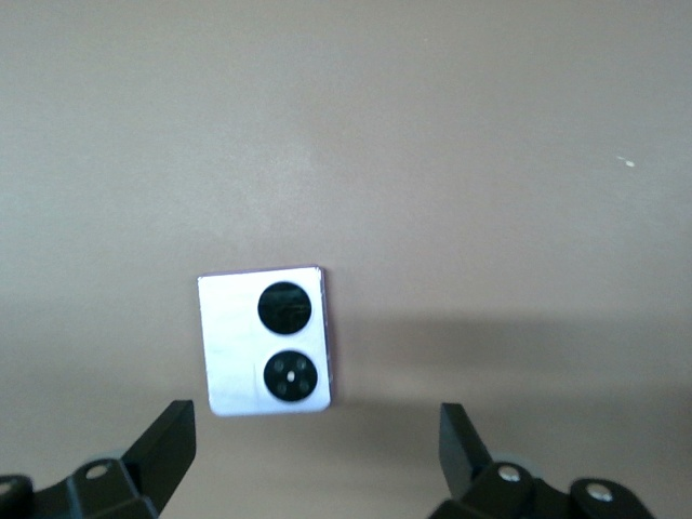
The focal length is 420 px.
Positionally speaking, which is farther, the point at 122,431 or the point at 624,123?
the point at 122,431

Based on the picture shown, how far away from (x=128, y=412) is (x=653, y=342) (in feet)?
1.08

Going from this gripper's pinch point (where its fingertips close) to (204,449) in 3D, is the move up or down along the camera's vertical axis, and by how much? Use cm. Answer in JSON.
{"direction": "down", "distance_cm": 6.1}

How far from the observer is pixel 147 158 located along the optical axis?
0.876 feet

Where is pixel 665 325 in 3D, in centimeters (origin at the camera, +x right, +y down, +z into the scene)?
(18.7, 3.8, 24.4)

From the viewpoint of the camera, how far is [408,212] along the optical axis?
0.837 ft

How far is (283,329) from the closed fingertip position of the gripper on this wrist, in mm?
89

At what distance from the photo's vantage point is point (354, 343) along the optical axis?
0.851ft

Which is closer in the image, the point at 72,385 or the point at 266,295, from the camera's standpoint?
the point at 266,295

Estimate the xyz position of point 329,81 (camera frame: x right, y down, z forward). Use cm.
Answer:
(-1.2, -11.1, 25.8)

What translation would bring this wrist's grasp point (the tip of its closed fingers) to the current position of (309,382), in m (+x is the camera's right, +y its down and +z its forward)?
(-0.012, 0.011, 0.082)

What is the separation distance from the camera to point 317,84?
0.26 metres

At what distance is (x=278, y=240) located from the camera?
262mm

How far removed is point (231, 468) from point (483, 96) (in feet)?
0.92

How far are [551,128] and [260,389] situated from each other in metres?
0.23

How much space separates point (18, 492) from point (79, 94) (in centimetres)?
25.7

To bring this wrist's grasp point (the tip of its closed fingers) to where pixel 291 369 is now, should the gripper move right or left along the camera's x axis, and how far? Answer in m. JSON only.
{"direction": "left", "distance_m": 0.023}

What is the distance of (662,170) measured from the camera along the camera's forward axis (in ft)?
0.80

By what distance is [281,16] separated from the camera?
0.852 feet

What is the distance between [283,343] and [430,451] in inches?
4.42

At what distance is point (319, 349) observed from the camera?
24.7cm

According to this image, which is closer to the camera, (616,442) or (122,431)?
(616,442)

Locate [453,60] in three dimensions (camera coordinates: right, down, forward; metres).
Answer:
(0.064, -0.122, 0.252)

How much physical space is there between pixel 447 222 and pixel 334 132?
88 millimetres

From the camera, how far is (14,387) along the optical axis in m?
0.28
